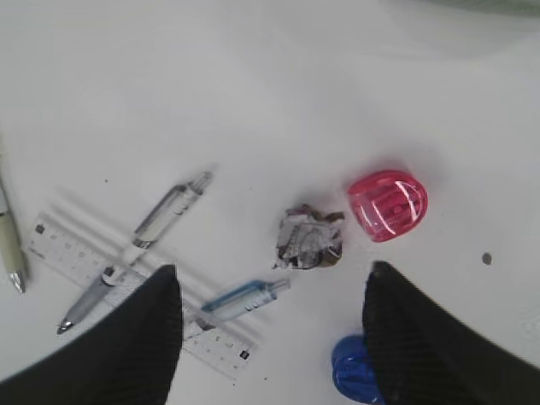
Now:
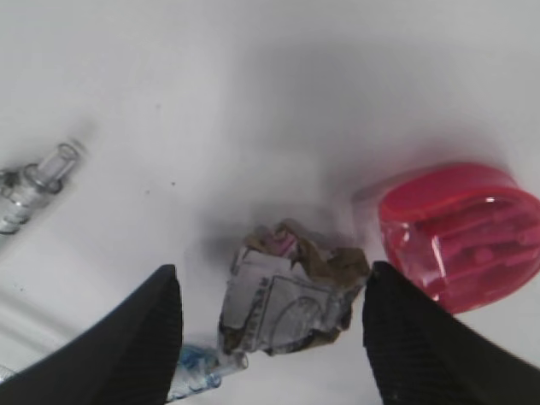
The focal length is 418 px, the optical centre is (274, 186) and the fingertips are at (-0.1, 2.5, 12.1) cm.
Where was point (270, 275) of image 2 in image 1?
[298, 223]
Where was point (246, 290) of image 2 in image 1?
[287, 230]
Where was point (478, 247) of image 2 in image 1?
[395, 206]
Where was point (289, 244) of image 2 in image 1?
[307, 211]
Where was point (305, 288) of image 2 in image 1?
[314, 225]
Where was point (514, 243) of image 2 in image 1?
[411, 203]
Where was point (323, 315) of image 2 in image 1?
[322, 235]
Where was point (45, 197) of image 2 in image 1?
[196, 196]
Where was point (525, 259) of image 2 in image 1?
[416, 209]
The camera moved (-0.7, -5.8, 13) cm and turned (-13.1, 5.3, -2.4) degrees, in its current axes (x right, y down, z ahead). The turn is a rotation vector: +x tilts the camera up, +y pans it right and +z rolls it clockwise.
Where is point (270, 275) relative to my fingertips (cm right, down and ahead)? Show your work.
Same point in image 1: (298, 223)
Lens distortion: small
Without the rotation = (298, 223) rotated by (13.1, -5.3, 2.4) degrees = (260, 127)
Parallax in y = 127 - 275 = -148 px
Pixels from centre = 127 - 186 = -59 px
Depth = (focal length * move down - pixels from centre * move ahead) / parallax = (418 * (-5.8) - (-59) * 13) / (-148) = (-2424.4 - (-767)) / (-148) = -1657.4 / (-148) = 11.2 cm
Right of the camera = (x - centre x) * depth / focal length = (270 - 274) * 11.2 / 418 = -0.1 cm
Down from the camera = (y - centre y) * depth / focal length = (275 - 186) * 11.2 / 418 = 2.4 cm
From the fingertips = (right, down, depth) - fingertips = (-0.1, 2.4, 11.2) - (-0.1, 2.5, 12.1) = (0.0, -0.1, -0.9) cm
Between the fingers? yes
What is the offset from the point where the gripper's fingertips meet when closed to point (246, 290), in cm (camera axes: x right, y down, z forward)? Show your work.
Same point in image 1: (287, 230)
Lens distortion: small
Without the rotation = (287, 230) rotated by (13.1, -5.3, 2.4) degrees = (248, 134)
Parallax in y = 134 - 290 = -156 px
Pixels from centre = 134 - 186 = -52 px
Depth = (focal length * move down - pixels from centre * move ahead) / parallax = (418 * (-5.8) - (-52) * 13) / (-156) = (-2424.4 - (-676)) / (-156) = -1748.4 / (-156) = 11.2 cm
Right of the camera = (x - centre x) * depth / focal length = (246 - 274) * 11.2 / 418 = -0.8 cm
Down from the camera = (y - centre y) * depth / focal length = (290 - 186) * 11.2 / 418 = 2.8 cm
From the fingertips = (right, down, depth) - fingertips = (-0.8, 2.8, 11.2) - (-0.1, 2.5, 12.1) = (-0.7, 0.3, -0.9) cm
Between the fingers? yes
